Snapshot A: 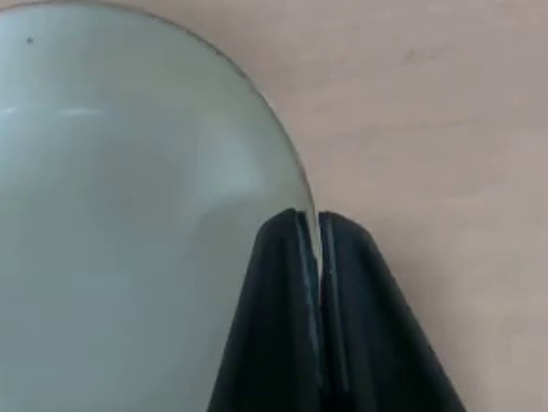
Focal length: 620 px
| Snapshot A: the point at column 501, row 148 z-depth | 7 in. |
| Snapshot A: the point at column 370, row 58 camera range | 8 in. |
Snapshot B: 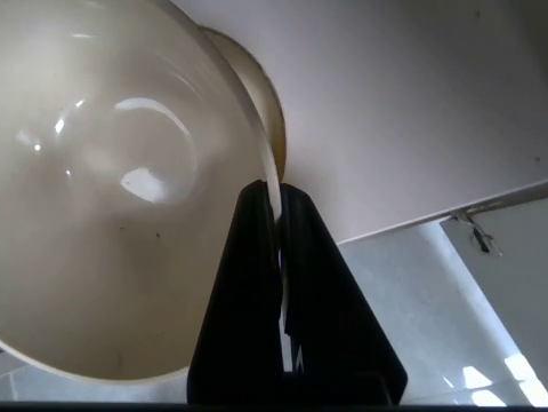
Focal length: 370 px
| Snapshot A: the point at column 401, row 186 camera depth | 7 in. |
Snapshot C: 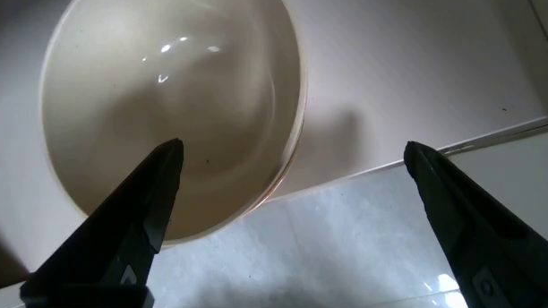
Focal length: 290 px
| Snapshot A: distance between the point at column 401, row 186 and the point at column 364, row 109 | 1 in. |
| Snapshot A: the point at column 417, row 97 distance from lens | 8 in. |
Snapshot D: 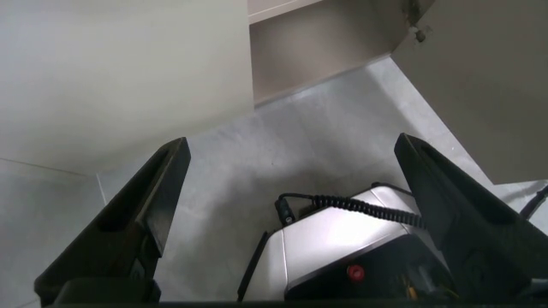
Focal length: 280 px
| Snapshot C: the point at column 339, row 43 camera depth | 8 in. |
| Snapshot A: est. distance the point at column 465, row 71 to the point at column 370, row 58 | 1 in. |
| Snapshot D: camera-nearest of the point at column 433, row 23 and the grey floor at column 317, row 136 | The point at column 433, row 23. |
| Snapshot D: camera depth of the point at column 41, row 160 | 18 in. |
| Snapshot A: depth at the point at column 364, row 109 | 8 in. |
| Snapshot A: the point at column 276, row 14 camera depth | 8 in. |
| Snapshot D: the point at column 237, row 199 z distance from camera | 29 in. |
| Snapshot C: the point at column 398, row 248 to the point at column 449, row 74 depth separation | 14 in. |
